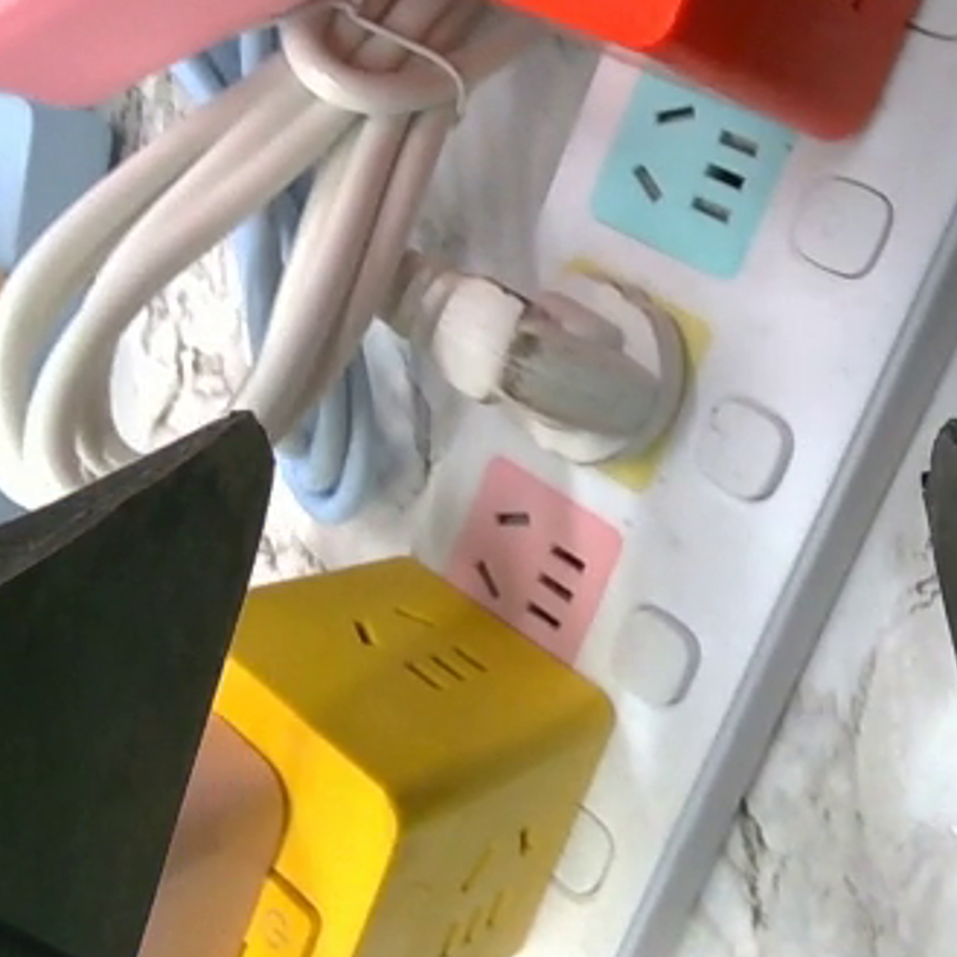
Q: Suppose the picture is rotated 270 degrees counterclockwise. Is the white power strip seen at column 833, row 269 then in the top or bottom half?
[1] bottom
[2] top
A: 1
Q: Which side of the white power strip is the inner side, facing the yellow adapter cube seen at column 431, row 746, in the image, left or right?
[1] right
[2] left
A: 2
